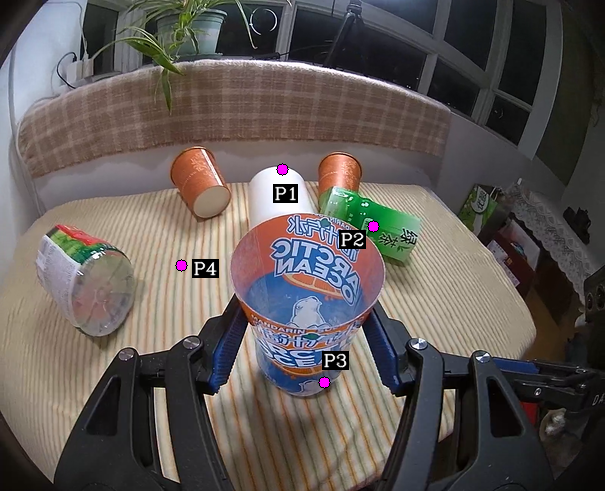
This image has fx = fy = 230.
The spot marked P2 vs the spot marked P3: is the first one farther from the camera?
Yes

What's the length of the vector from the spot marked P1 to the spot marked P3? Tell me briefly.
Close to 220 mm.

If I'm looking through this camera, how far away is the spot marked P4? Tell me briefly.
It's about 224 mm away.

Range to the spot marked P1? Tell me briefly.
I'd say 260 mm.

